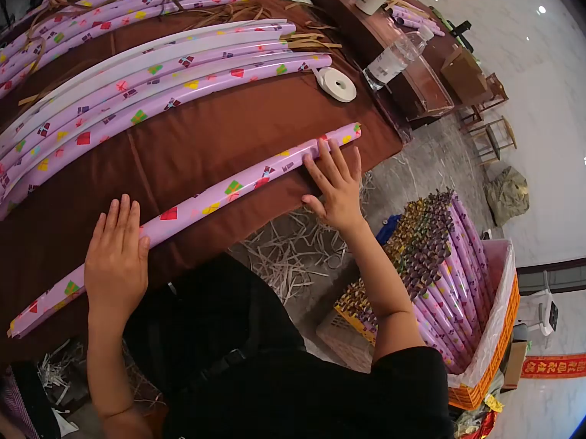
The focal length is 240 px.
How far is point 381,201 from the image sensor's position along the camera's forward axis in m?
1.509

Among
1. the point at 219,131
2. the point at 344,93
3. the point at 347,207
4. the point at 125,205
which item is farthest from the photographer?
the point at 344,93

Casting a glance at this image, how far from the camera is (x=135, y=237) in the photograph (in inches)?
8.92

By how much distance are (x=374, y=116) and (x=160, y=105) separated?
1.420ft

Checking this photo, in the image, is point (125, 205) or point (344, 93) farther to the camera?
point (344, 93)

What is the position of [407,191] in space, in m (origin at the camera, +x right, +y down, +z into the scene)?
(0.862, -0.211, 1.620)

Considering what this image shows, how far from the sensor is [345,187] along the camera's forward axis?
37.1 centimetres

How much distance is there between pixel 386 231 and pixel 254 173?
1.291 meters

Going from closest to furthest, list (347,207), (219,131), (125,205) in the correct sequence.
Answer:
1. (125,205)
2. (219,131)
3. (347,207)

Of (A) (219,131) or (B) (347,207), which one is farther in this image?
(B) (347,207)

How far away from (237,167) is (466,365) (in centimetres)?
101.6

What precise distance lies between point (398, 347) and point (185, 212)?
12.57 inches

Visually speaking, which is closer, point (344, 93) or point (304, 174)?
point (304, 174)

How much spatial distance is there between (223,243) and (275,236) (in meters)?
0.839

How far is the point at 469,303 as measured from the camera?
62.3cm

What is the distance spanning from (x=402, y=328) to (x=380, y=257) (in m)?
0.135

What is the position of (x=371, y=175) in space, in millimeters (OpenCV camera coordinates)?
(517, -290, 1477)

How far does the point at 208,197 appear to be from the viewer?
0.282 metres

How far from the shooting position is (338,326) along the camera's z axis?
1.126 m

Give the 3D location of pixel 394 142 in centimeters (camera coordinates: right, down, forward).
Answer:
(23.5, -17.6, 48.5)

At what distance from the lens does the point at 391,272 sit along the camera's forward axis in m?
0.383

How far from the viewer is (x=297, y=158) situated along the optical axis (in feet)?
1.126

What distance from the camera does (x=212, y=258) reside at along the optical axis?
1.005 ft
